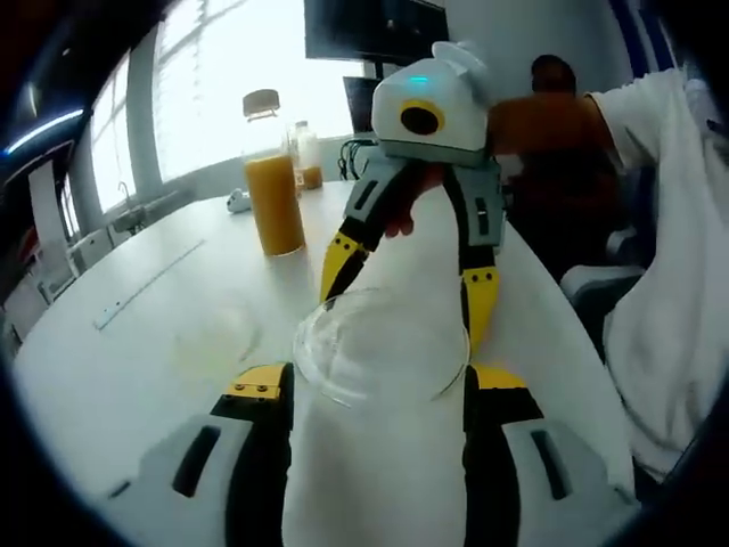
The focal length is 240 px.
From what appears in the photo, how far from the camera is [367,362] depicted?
131 millimetres

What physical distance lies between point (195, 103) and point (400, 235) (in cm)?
175.8

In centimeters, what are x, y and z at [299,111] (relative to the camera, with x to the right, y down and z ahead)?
(-38.7, -79.0, 105.3)

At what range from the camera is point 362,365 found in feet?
0.43

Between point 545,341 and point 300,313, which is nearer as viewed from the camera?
point 545,341

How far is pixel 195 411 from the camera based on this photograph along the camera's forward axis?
0.11m

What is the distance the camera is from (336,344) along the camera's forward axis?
140 millimetres

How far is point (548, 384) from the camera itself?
0.372 ft

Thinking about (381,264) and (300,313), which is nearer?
(300,313)

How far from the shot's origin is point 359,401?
119 millimetres

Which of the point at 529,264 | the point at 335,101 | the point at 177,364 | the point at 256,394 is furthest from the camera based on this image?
the point at 335,101

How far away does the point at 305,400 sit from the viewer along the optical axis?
0.426ft

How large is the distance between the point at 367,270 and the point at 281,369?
171mm

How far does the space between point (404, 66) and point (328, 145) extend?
0.57 meters

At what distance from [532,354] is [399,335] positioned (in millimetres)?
103

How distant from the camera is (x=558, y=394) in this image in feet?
0.34

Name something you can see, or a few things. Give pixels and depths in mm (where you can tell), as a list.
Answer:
- long strip (147,285)
- lid (382,348): 139 mm
- smaller bottle (308,158): 642 mm

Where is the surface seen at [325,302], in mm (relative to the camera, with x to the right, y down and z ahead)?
(-35, 31, 175)
